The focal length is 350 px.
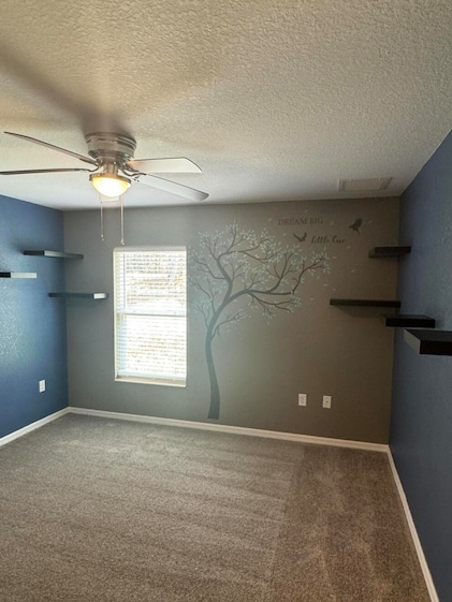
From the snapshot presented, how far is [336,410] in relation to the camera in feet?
11.4

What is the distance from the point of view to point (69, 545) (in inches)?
84.9

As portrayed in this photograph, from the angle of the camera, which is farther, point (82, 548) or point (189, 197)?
point (189, 197)

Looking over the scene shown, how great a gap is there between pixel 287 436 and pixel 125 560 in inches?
79.9

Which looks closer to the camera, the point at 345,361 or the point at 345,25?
the point at 345,25

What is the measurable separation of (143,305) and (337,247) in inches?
88.6

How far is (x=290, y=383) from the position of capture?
11.9 feet

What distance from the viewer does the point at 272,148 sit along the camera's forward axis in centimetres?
217

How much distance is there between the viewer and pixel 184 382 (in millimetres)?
4023

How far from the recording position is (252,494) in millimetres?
2681

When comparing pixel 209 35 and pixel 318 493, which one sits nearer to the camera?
pixel 209 35

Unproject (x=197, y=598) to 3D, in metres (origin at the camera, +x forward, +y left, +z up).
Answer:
(1.78, 0.14, -1.53)

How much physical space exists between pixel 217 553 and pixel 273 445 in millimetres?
1521

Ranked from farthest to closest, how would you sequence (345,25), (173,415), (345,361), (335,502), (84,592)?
(173,415)
(345,361)
(335,502)
(84,592)
(345,25)

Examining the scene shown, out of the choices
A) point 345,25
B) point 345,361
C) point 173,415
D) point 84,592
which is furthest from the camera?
point 173,415

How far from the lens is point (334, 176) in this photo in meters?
2.70

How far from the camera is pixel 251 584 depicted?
72.9 inches

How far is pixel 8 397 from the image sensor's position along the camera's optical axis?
3.64 m

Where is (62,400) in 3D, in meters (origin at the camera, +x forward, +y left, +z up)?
(4.38, 1.99, -1.24)

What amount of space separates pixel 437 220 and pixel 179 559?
2468 millimetres

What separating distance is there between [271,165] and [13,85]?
1542 millimetres

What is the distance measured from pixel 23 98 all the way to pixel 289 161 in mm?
1533

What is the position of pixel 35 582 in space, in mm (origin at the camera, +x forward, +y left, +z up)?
(1884, 1008, -1506)
